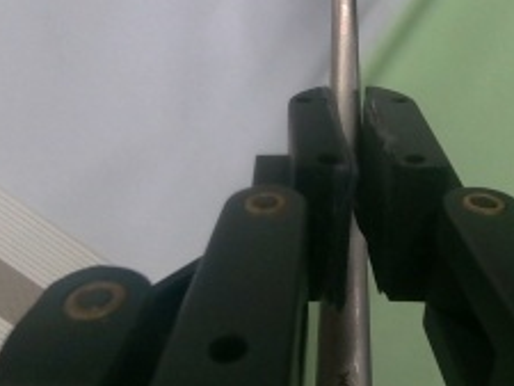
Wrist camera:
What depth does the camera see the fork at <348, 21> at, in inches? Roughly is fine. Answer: roughly 4 in
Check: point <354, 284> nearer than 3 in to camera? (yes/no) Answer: no
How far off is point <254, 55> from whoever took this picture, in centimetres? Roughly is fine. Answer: roughly 15 cm
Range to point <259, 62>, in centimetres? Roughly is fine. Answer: roughly 15 cm
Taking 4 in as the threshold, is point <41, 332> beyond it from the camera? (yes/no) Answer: no
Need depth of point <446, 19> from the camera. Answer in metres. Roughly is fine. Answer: roughly 0.14 m
